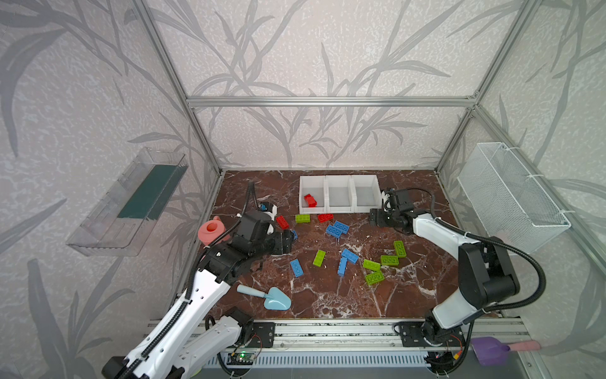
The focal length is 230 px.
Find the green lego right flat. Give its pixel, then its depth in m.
(385, 259), 0.896 m
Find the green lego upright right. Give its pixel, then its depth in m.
(401, 253), 0.916 m
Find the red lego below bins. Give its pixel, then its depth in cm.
(323, 218), 102.1 cm
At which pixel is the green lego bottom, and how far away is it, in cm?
(371, 279), 85.3 cm
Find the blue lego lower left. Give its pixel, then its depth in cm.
(295, 266), 89.8 cm
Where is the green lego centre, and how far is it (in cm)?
(317, 261), 90.8 cm
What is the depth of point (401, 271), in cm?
88.8
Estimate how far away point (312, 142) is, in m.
1.150
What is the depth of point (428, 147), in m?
1.179
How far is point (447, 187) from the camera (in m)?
1.211
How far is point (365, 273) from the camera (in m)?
0.883
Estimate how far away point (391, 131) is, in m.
1.105
